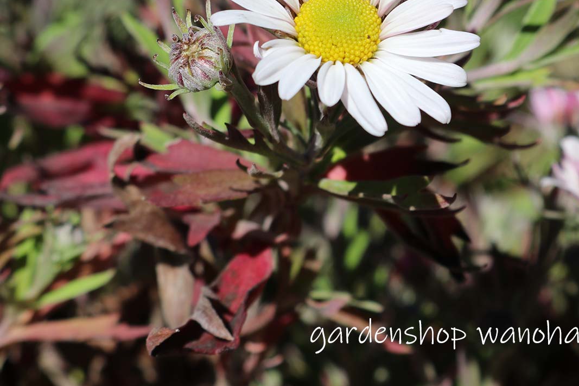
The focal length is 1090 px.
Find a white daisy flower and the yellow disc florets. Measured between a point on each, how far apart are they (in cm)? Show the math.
White daisy flower: at (349, 13), depth ≈ 18.6 cm
Yellow disc florets: at (338, 26), depth ≈ 18.3 cm
Difference across the image ≈ 0.3 cm
Depth difference = 18.6 - 18.3 = 0.3 cm
Total distance = sqrt(difference across the image^2 + depth difference^2) = sqrt(0.3^2 + 0.3^2) = 0.4 cm
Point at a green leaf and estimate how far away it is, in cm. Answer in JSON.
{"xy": [388, 193], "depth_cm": 19.1}
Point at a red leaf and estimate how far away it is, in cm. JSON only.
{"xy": [220, 307], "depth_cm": 20.2}
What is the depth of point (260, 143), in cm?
18.8
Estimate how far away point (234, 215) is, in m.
0.22
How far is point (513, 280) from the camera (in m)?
0.26
